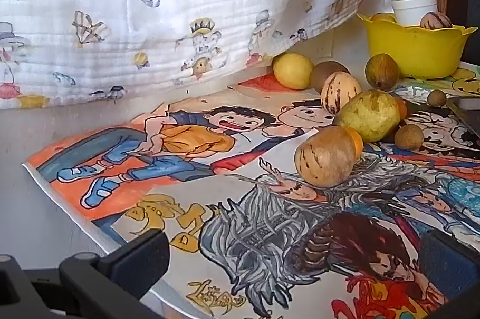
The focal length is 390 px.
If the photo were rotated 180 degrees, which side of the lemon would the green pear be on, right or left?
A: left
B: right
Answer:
A: left
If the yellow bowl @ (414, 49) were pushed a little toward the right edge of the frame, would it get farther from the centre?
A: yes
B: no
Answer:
A: yes
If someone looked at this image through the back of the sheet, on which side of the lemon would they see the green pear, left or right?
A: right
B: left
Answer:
B: left
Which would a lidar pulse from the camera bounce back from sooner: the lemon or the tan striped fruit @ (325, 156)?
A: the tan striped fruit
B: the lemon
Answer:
A: the tan striped fruit
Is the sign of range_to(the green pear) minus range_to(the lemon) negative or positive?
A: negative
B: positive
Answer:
A: negative
